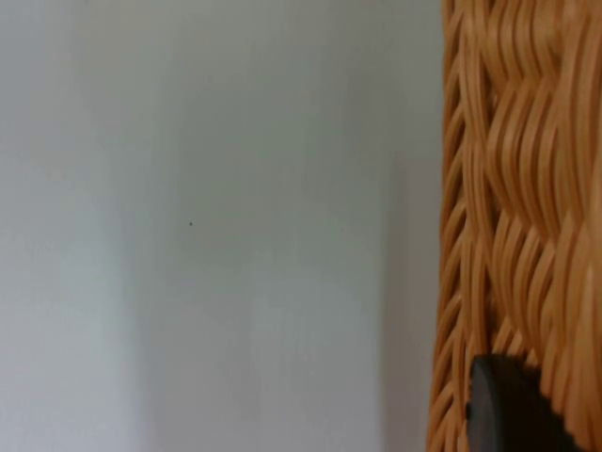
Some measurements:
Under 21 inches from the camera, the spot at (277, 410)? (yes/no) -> yes
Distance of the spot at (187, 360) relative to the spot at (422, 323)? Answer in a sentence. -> In the real scene, the spot at (422, 323) and the spot at (187, 360) are separated by 4.1 inches, point to point.
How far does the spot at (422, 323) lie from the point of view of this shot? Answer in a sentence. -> Relative to the camera, the spot at (422, 323) sits at a depth of 10.1 inches.
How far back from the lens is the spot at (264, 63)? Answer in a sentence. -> Relative to the camera, the spot at (264, 63) sits at a depth of 8.2 inches.
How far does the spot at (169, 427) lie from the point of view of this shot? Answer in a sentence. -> Seen from the camera, the spot at (169, 427) lies at a depth of 8.4 inches.
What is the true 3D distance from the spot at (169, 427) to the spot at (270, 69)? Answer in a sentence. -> The actual distance between the spot at (169, 427) and the spot at (270, 69) is close to 5.3 inches.
